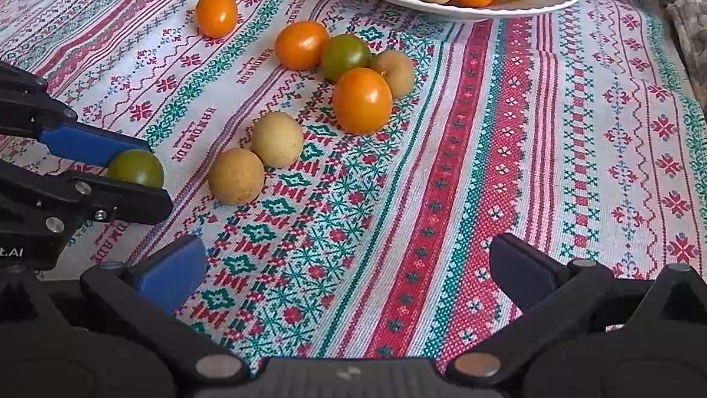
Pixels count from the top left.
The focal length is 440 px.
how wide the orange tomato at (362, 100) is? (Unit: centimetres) roughly 3.0 cm
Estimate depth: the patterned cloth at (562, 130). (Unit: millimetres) roughly 226 mm
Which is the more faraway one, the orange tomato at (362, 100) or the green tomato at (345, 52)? the green tomato
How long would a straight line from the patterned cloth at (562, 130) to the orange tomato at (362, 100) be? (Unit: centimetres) roughly 11.5 cm
